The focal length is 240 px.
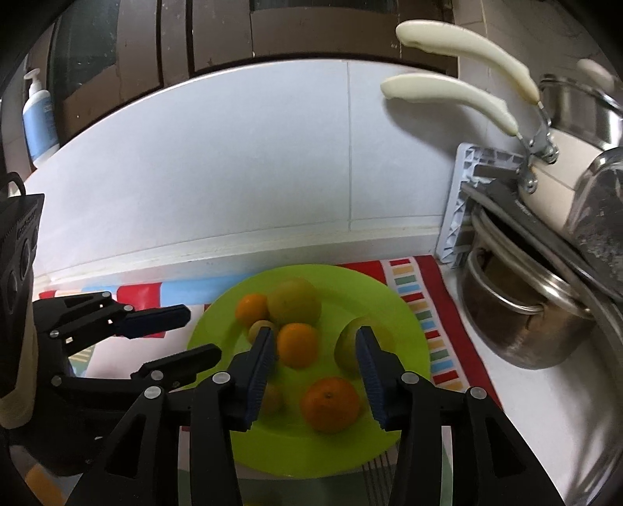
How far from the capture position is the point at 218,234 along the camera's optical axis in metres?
0.272

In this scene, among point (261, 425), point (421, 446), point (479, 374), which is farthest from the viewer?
point (479, 374)

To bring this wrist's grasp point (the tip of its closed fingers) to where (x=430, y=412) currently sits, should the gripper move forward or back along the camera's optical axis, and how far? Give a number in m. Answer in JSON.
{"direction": "back", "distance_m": 0.075}

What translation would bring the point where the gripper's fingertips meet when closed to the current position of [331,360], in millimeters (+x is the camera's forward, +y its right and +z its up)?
(74, 14, -47)

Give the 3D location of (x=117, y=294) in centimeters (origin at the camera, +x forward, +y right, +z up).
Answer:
(26.1, -28.9, -3.9)

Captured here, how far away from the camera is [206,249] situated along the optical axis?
0.904 ft

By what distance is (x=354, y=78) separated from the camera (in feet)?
0.586

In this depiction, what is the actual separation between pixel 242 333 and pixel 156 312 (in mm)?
103

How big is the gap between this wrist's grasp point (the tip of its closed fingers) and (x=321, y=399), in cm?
5.5

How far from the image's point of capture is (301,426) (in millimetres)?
155

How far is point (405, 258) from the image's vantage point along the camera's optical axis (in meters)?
0.285

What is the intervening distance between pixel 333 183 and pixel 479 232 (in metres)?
0.160

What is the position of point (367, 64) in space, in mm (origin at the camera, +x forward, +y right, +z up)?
(168, 51, 199)

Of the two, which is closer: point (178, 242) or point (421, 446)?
point (421, 446)

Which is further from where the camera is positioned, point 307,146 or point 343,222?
point 343,222

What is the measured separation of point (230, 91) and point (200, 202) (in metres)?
0.127

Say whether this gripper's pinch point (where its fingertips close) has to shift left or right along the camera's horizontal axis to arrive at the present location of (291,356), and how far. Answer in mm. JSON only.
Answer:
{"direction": "left", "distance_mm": 21}

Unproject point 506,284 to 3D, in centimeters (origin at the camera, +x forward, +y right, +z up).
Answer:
(15.9, 16.6, -1.5)

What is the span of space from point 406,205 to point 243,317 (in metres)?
0.229

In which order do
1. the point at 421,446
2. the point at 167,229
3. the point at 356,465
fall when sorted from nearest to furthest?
the point at 421,446 < the point at 356,465 < the point at 167,229

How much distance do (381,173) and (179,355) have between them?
25.5 centimetres

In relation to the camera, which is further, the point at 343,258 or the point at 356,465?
the point at 343,258

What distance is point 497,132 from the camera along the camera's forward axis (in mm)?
212

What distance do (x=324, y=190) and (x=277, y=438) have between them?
0.794 feet

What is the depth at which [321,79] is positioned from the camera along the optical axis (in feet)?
0.581

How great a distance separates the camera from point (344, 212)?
275mm

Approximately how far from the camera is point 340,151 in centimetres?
22.8
